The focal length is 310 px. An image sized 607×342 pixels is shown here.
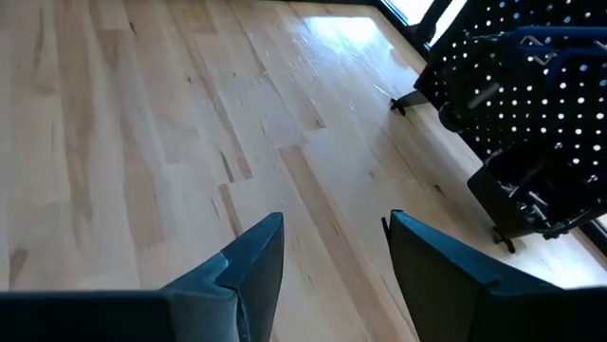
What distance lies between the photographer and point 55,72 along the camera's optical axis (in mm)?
370

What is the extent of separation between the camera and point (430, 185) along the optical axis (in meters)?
0.43

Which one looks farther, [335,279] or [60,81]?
[60,81]

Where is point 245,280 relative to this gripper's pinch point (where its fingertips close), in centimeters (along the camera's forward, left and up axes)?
(-4.7, 2.4, -0.4)

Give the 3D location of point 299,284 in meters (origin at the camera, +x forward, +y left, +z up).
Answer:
(0.303, 0.010, -0.112)

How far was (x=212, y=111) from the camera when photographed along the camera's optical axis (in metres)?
0.40

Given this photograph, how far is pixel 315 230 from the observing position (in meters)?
0.34

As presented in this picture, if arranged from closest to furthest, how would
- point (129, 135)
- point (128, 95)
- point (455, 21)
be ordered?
point (129, 135) → point (128, 95) → point (455, 21)

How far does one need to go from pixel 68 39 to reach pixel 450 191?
1.849ft

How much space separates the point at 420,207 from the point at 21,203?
0.43 meters

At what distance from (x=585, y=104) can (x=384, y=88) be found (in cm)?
27.6

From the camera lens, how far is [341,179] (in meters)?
0.40

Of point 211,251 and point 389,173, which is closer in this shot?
point 211,251

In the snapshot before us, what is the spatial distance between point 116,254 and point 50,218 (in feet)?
0.23

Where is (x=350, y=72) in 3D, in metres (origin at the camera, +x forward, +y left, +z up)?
(0.541, -0.073, 0.174)

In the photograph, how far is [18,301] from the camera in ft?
0.11

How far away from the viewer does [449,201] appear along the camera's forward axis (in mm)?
425

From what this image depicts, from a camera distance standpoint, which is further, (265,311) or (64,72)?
(64,72)

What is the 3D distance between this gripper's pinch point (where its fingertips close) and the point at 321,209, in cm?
25.3

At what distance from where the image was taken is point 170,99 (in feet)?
1.29

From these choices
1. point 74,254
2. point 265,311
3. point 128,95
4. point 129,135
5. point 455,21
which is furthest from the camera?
point 455,21

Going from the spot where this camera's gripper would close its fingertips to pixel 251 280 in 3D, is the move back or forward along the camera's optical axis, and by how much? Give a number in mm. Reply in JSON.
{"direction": "back", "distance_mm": 43}

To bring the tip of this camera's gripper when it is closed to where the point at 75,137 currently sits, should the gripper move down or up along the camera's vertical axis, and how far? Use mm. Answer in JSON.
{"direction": "up", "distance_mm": 55}

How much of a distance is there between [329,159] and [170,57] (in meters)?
0.27

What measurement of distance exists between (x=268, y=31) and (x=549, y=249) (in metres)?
0.56

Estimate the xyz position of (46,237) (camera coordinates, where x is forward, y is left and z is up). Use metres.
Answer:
(0.266, 0.230, -0.057)

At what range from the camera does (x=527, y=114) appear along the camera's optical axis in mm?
398
